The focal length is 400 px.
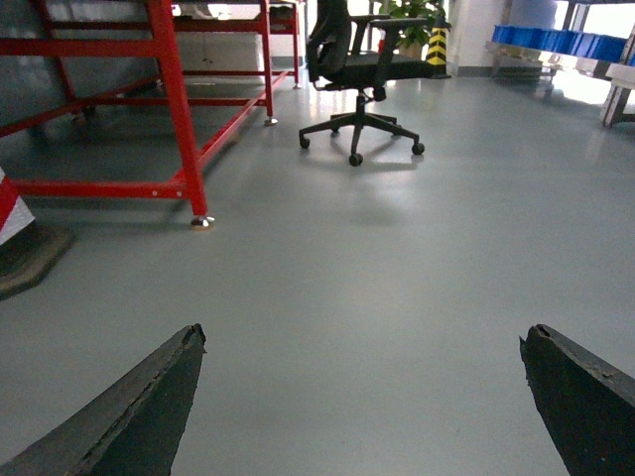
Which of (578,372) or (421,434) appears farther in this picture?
(421,434)

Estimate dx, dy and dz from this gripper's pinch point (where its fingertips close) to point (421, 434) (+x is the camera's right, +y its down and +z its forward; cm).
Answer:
(16.6, 31.9, 61.4)

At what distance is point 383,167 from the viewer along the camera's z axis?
1.889 metres

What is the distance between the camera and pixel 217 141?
5.724ft

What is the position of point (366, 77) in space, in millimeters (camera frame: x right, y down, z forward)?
(193, -767, 1802)

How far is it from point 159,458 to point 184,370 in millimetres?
18

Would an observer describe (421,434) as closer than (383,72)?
Yes

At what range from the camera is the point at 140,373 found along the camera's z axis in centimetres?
7.9

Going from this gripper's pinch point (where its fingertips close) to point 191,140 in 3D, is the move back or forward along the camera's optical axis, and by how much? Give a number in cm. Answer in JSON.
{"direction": "forward", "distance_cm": 112.3}

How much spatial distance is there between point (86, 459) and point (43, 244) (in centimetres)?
141.0

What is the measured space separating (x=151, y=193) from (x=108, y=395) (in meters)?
1.354

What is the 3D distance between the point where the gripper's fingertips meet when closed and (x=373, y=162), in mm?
1923

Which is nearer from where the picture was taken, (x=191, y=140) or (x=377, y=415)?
(x=377, y=415)

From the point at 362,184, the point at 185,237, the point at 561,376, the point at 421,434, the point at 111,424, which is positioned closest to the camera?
the point at 111,424

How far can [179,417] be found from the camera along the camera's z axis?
0.088 meters

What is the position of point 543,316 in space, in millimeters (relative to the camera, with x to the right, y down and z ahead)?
(543, 176, 981)

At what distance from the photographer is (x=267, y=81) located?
247.4 centimetres

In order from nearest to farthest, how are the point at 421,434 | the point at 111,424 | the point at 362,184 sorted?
the point at 111,424, the point at 421,434, the point at 362,184

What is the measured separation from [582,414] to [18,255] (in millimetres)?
1392

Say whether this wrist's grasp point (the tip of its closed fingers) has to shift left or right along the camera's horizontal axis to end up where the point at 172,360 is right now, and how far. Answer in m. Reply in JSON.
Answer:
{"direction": "left", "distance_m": 0.041}

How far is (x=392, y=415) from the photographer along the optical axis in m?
0.751

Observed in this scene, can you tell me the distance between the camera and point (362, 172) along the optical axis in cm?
183.6

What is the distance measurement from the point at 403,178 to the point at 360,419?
4.027ft

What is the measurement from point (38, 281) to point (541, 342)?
1.317 m

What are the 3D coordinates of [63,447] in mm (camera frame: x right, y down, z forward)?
(-41, 32, 62)

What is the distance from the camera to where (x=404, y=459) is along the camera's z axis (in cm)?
67.8

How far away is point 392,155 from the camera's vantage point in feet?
6.731
